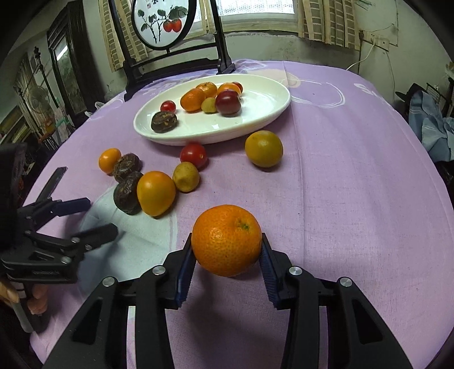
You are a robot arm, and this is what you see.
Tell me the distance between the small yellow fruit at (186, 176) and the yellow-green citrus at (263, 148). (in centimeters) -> 7.7 centimeters
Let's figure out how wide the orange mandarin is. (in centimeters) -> 4.2 centimeters
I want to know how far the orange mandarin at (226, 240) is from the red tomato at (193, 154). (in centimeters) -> 11.2 centimeters
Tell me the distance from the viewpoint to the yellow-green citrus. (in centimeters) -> 15.8 centimeters
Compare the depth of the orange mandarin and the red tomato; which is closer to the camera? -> the orange mandarin
